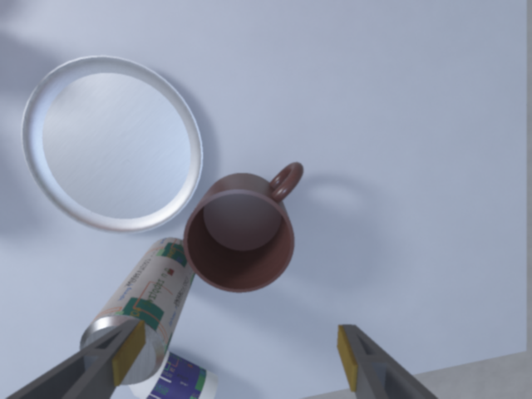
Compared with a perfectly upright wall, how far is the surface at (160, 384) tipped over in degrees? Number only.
59
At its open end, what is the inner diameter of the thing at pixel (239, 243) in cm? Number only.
8
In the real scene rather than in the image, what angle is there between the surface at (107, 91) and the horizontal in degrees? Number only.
0
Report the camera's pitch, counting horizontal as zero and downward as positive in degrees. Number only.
74
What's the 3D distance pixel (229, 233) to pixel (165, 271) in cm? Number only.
8
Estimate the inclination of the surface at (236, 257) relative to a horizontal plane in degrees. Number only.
88
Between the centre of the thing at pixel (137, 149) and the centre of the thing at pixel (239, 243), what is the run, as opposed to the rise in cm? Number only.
13
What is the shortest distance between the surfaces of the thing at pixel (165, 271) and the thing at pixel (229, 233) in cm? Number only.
2
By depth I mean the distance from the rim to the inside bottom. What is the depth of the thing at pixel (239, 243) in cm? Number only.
7
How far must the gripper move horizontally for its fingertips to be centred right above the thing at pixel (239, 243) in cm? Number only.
2
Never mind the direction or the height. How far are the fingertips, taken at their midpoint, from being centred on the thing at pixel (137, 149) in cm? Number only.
13
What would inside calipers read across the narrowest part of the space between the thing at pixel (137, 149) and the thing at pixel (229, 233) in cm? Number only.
1
